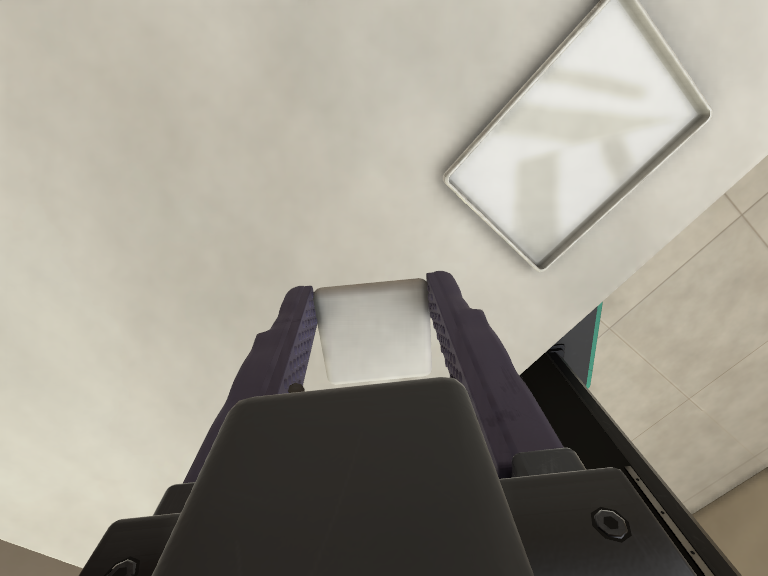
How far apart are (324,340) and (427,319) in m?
0.046

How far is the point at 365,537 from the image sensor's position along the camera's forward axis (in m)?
0.032

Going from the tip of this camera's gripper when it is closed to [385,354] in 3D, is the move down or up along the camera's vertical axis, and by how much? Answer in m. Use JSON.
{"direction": "down", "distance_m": 0.027}

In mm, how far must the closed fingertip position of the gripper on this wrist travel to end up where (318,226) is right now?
188

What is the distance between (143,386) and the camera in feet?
1.313

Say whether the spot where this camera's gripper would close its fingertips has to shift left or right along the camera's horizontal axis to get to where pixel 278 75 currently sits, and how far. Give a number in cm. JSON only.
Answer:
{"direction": "left", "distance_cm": 7.5}

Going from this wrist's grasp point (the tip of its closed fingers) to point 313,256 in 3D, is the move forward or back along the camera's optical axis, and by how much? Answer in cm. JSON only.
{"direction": "forward", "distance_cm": 18.2}

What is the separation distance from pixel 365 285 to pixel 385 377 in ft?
0.153

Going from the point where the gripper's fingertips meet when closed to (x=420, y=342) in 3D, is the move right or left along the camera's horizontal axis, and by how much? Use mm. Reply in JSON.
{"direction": "right", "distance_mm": 22}

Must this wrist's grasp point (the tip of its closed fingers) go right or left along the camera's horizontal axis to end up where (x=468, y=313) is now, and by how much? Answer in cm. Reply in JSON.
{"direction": "right", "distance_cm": 3.4}

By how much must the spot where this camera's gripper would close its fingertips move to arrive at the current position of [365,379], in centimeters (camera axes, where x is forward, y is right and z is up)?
(0.9, -0.3, -3.9)

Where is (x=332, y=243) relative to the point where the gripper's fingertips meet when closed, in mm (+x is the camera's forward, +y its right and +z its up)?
(177, -41, 44)

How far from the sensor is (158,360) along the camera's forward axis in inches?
15.28

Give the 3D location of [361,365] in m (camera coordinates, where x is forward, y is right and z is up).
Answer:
(0.174, -0.010, -0.035)

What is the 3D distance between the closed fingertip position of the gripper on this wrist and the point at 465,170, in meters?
0.198

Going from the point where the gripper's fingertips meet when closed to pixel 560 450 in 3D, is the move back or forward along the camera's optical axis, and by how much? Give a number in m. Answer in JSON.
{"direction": "back", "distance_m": 0.095}

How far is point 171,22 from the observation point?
274 mm

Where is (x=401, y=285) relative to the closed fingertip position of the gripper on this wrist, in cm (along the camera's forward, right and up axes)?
(-0.9, 1.3, 0.5)

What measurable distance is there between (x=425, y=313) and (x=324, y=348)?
48 mm

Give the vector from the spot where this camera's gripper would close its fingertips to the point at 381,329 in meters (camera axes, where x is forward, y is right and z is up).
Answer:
(-0.002, 0.005, -0.015)
